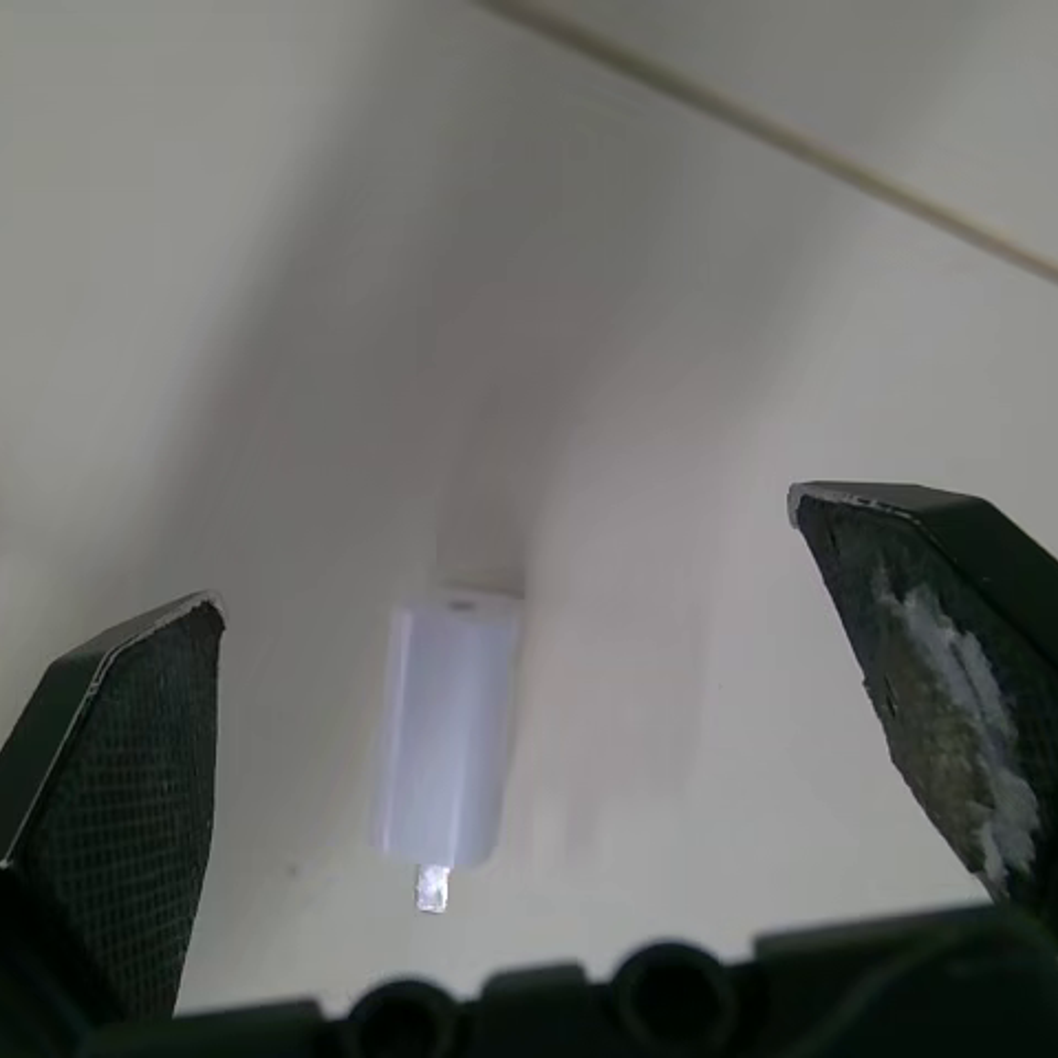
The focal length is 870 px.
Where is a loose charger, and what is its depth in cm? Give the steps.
Location: (448, 730)
Opposite edges: (431, 912), (460, 584)
Apparent size = sqrt((460 - 431)**2 + (912 - 584)**2) = 329 px
Physical size ~ 6.6 cm
Distance from the camera = focal length * physical size / apparent size = 870 * 6.6 / 329 = 17.5 cm
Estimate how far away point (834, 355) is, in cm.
16.8
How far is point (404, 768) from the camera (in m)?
0.17
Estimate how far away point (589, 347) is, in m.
0.17
